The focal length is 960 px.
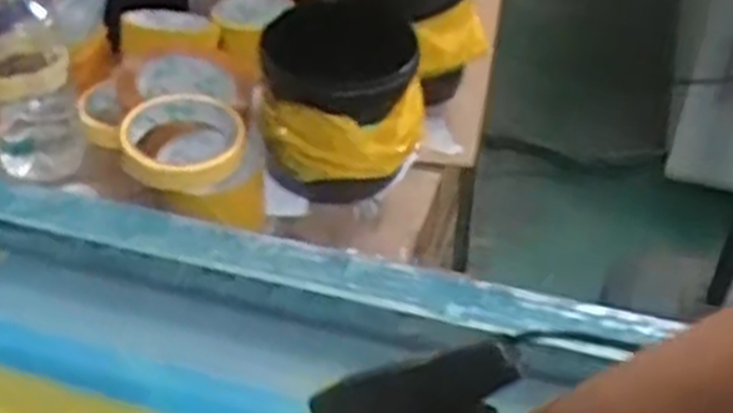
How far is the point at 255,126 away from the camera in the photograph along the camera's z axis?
75.3 centimetres

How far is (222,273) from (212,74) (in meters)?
0.245

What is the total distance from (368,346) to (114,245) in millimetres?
184

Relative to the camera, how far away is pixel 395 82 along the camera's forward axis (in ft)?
2.397

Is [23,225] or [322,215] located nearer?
[23,225]

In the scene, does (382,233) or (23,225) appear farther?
(382,233)

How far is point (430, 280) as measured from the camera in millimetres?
605

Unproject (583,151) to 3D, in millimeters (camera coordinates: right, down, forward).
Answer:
(484, -122, 2170)

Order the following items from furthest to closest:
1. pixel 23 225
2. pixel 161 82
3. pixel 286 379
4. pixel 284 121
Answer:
pixel 161 82 → pixel 284 121 → pixel 23 225 → pixel 286 379

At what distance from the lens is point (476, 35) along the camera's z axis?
2.666ft

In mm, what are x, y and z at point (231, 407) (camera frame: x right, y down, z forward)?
(-80, 119, 565)

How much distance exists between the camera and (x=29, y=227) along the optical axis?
646 mm

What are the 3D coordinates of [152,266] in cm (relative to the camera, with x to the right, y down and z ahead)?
(-14.1, 4.0, 62.9)

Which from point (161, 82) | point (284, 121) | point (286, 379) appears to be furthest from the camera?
point (161, 82)

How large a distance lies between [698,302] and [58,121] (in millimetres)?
1492

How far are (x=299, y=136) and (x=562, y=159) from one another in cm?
164.3

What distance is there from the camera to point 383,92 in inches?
29.02

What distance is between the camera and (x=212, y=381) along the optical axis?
0.586 m

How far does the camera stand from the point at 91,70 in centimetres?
85.2

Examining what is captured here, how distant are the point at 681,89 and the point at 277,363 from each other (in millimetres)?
1438

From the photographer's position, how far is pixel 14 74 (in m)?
0.744

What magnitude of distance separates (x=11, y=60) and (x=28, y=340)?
0.261 metres

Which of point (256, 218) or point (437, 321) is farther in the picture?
point (256, 218)
